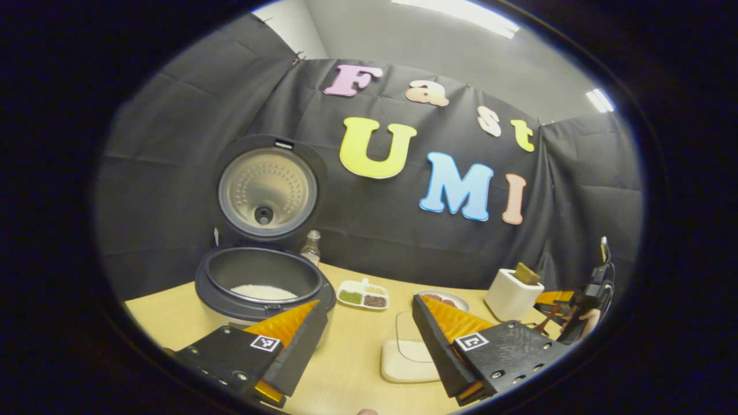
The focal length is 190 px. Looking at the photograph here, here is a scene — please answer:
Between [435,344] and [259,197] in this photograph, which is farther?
[259,197]

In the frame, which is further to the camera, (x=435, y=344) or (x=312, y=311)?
(x=312, y=311)

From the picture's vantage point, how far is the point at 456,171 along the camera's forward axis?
841mm

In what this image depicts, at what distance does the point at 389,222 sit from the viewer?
850 millimetres

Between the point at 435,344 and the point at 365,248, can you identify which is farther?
the point at 365,248

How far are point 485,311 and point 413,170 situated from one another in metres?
0.784

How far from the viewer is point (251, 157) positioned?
284mm

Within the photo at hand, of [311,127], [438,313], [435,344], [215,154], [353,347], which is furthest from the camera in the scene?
[311,127]

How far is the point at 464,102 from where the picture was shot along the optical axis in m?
0.826

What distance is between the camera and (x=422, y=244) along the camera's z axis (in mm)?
853

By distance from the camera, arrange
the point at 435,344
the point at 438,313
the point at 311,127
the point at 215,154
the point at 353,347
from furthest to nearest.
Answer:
the point at 311,127 → the point at 215,154 → the point at 353,347 → the point at 438,313 → the point at 435,344

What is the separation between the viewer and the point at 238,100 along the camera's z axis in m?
0.602

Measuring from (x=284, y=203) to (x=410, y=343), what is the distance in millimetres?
489

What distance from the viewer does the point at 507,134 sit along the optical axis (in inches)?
32.17

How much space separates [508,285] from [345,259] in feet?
2.415

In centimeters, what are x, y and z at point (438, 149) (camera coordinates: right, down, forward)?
(35.8, -35.7, 84.4)

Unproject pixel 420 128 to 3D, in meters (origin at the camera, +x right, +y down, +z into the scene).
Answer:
(0.269, -0.487, 0.845)

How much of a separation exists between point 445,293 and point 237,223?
760 mm

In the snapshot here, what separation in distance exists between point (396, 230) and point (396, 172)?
1.028ft

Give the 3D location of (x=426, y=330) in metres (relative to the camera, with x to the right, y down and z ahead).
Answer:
(0.039, 0.091, 0.094)

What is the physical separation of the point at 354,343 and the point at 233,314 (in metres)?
0.294

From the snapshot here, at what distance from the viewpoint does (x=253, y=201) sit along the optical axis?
337 millimetres

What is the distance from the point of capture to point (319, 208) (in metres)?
0.413
